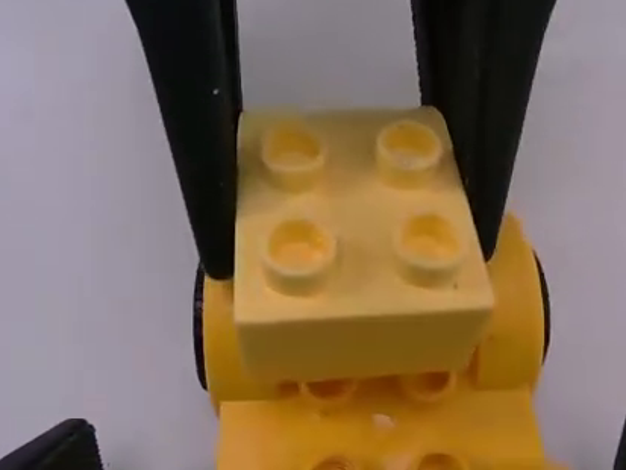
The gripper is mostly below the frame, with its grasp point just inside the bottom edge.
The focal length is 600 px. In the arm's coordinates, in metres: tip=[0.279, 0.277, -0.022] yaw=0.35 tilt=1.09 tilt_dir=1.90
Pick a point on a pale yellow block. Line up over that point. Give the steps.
Pale yellow block: pixel (364, 217)
Going straight down, the gripper lands at: (356, 449)
Gap right in the image: about 0.000 m
Gap up in the image: about 0.021 m
Image right, in the arm's axes = (cos(yaw), sin(yaw)) = (cos(0.35), sin(0.35)) = (0.939, 0.343)
Image up, in the arm's axes = (-sin(yaw), cos(yaw)) = (-0.343, 0.939)
Move = gap right * image right + gap up * image up = 0.000 * (0.939, 0.343) + 0.021 * (-0.343, 0.939) = (-0.007, 0.020) m
New position = tip + move = (0.279, 0.277) + (-0.007, 0.020) = (0.272, 0.297) m
Length of the move = sqrt((-0.007)^2 + 0.020^2) = 0.021 m
Already lined up (within 0.02 m)? 0.021 >= 0.02, so no
